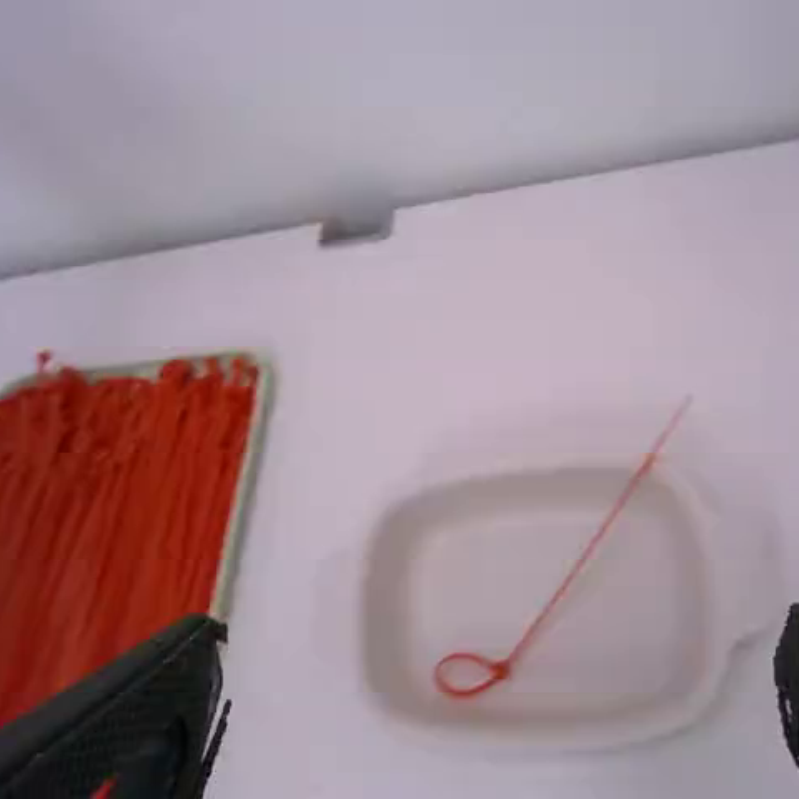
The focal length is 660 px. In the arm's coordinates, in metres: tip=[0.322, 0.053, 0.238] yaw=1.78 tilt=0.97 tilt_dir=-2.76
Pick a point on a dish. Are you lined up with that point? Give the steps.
Dish: pixel (372, 616)
Where the gripper would land, going straight down: (633, 722)
Error right in the picture ≈ -0.137 m
Error up in the picture ≈ 0.056 m
Picture right, in the arm's axes = (cos(yaw), sin(yaw)) = (cos(1.78), sin(1.78)) = (-0.208, 0.978)
Picture up, in the arm's axes = (-sin(yaw), cos(yaw)) = (-0.978, -0.208)
Move = error right × picture right + error up × picture up = -0.137 × (-0.208, 0.978) + 0.056 × (-0.978, -0.208) = (-0.026, -0.146) m
New position = tip + move = (0.322, 0.053) + (-0.026, -0.146) = (0.296, -0.093) m
Distance to move = √((-0.026)² + (-0.146)²) = 0.148 m
Lined up (within 0.02 m)? 0.148 ≥ 0.02, so no
